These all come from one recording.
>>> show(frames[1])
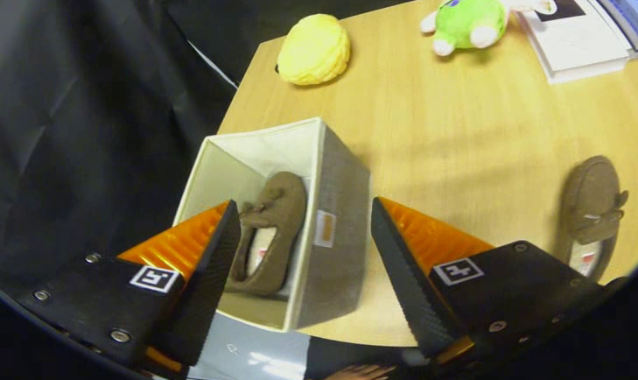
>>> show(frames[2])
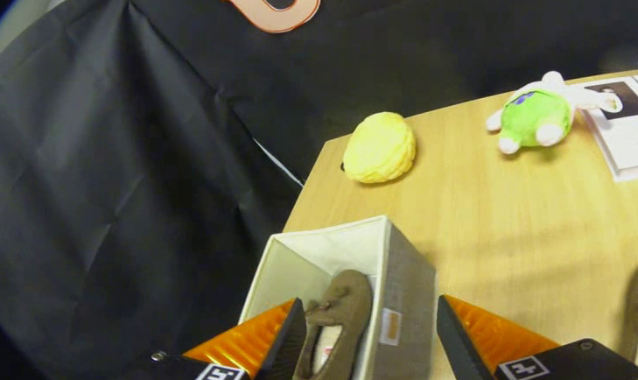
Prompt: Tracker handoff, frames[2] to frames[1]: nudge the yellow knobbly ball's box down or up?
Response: up

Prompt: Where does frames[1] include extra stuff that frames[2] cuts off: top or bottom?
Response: bottom

